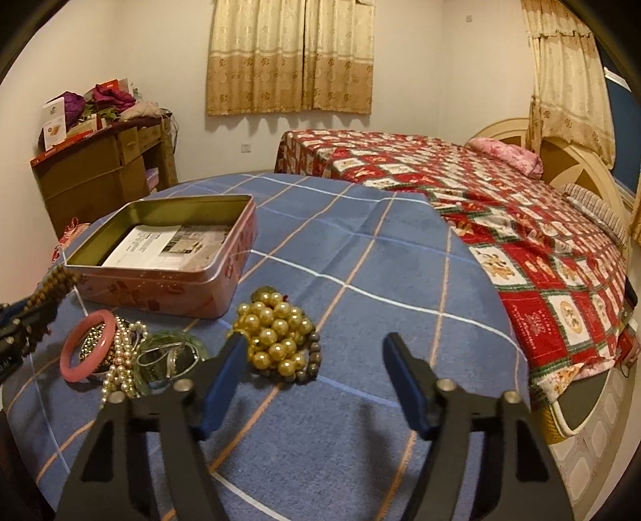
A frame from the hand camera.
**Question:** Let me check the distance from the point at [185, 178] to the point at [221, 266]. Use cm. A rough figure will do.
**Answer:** 230 cm

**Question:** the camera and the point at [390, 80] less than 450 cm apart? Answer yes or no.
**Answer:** yes

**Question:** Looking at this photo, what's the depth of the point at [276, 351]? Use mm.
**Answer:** 141 mm

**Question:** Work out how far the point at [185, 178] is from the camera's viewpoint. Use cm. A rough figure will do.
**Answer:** 197 cm

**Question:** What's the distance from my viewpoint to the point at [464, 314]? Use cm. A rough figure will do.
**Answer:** 18 cm

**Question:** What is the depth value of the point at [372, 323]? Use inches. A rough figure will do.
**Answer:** 7 in

